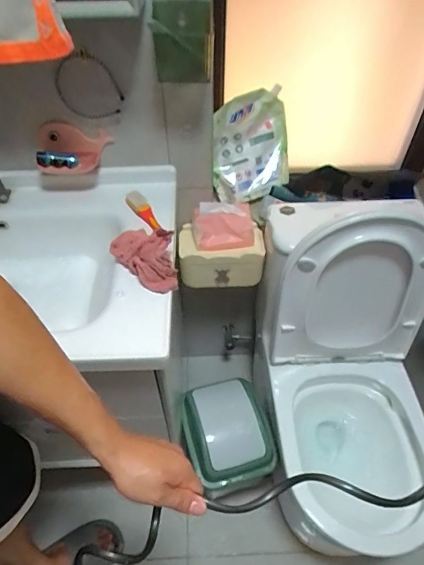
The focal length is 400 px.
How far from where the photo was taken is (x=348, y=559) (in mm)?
1110

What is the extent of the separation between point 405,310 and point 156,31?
0.803 meters

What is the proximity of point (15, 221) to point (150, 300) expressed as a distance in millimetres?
435

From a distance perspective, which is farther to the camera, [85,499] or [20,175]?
[85,499]

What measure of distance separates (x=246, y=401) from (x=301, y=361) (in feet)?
0.598

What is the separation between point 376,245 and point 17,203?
80.2 cm

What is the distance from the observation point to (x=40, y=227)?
92.5 centimetres

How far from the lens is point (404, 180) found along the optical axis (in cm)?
109.4

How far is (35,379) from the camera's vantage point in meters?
0.402

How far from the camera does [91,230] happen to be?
93.3cm

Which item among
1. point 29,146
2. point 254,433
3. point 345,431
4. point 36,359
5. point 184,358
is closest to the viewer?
point 36,359

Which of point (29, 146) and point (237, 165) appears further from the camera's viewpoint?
point (237, 165)

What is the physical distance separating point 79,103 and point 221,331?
924mm

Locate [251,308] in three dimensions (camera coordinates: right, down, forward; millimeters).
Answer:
(135, 90, 1369)

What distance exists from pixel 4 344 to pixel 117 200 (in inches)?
22.95

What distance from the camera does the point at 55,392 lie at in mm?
412

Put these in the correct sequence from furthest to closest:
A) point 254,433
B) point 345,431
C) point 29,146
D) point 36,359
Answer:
point 345,431
point 254,433
point 29,146
point 36,359

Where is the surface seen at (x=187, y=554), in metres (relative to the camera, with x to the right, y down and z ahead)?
(-0.070, 0.766, 1.120)

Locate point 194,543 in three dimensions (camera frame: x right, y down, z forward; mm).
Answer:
(-50, 743, 1132)

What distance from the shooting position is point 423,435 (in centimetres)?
104.2

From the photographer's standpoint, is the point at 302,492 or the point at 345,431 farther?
the point at 345,431

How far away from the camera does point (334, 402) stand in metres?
1.154

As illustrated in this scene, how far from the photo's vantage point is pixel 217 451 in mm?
1040
